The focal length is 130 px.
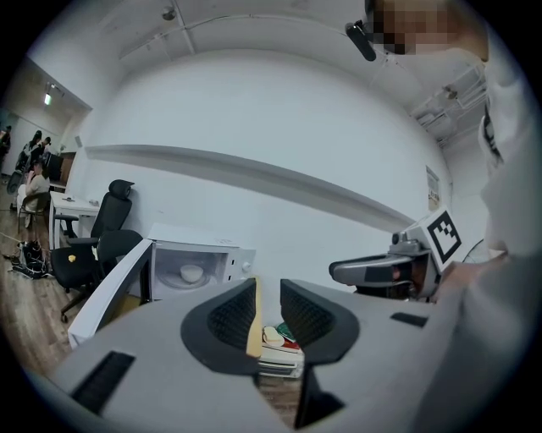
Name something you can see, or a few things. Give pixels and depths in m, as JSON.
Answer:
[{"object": "small white bowl", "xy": [192, 273], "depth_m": 0.487}]

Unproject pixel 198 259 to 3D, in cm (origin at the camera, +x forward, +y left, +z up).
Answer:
(68.1, 42.8, -25.5)

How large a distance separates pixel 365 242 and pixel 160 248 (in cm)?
132.3

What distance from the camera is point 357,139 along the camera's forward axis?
2.580 feet

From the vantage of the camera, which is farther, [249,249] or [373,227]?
[373,227]

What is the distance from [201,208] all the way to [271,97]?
1.036 m

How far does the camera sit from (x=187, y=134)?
30.24 inches

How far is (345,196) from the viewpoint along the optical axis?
0.921 m

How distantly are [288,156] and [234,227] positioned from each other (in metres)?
0.612

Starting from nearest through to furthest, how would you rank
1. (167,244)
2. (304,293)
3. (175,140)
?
(304,293) → (167,244) → (175,140)

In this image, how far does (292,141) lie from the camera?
0.780 meters

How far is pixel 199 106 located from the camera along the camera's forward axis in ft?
2.590

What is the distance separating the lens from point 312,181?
2.797ft

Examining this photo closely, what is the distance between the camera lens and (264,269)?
2.929ft

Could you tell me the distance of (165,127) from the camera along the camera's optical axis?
2.524ft

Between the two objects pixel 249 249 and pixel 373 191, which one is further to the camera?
pixel 373 191

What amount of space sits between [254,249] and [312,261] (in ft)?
1.763

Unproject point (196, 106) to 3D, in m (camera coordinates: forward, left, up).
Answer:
(0.789, 0.629, 0.928)
